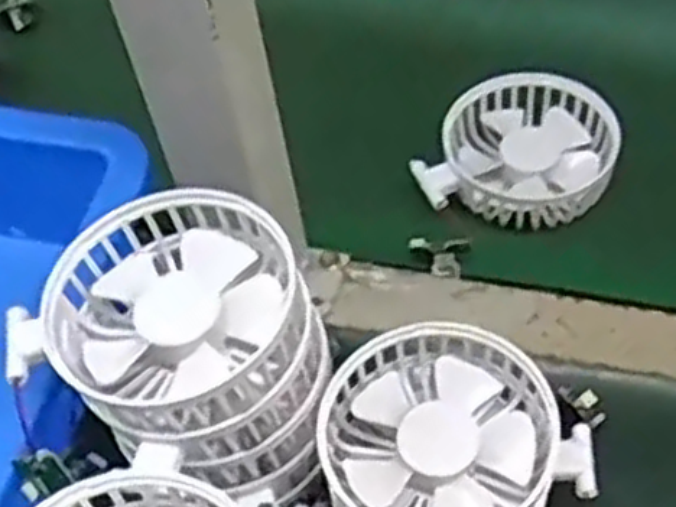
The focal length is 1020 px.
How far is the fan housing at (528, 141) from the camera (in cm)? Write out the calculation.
Edge pixels: (409, 161), (617, 161)
Real size ~ 11.0 cm
Size in the image = 617 - 409 = 208 px
Depth = focal length * real size / size in the image = 1020 * 11.0 / 208 = 53.9 cm
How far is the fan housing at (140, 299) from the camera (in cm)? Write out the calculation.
Edge pixels: (7, 313), (309, 313)
Real size ~ 11.0 cm
Size in the image = 309 - 7 = 302 px
Depth = focal length * real size / size in the image = 1020 * 11.0 / 302 = 37.2 cm
